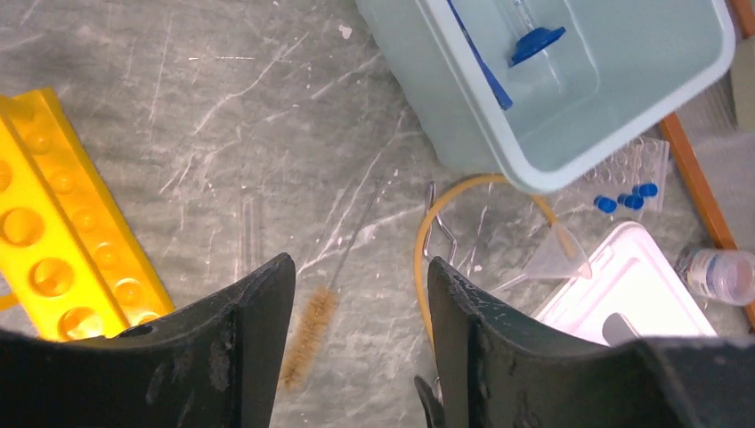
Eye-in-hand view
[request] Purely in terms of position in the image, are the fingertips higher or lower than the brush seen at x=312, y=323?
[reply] Higher.
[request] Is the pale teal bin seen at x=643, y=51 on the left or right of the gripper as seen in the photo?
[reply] Right.
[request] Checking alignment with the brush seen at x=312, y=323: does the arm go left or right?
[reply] Left.
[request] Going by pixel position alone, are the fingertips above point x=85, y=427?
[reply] Yes.
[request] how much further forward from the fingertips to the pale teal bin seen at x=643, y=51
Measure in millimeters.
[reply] ~235 millimeters.
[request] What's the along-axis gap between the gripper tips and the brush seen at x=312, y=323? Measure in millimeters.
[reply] ~55 millimeters.
